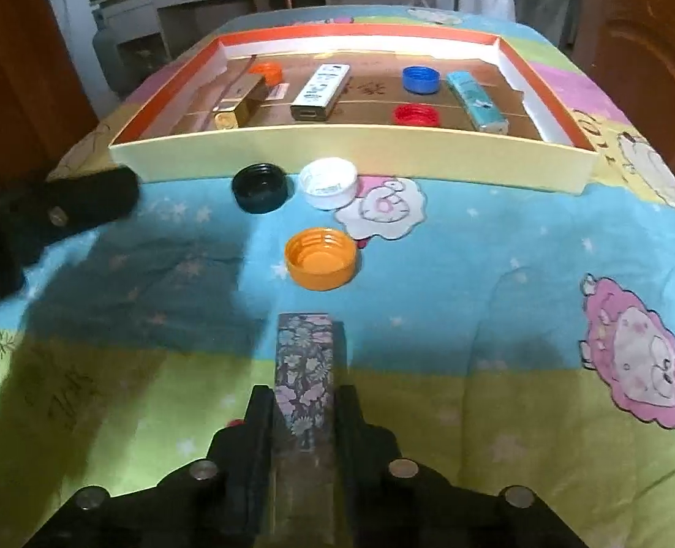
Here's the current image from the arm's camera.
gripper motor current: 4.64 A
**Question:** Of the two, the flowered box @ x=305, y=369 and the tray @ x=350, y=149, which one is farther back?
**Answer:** The tray

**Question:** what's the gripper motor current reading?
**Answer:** The gripper motor current is 4.64 A.

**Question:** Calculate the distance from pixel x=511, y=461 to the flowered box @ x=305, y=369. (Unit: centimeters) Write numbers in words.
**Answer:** Eight centimetres

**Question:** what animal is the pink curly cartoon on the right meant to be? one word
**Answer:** sheep

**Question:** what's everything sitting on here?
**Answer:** a colourful cartoon-print cloth

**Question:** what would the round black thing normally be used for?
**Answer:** closing a bottle or jar

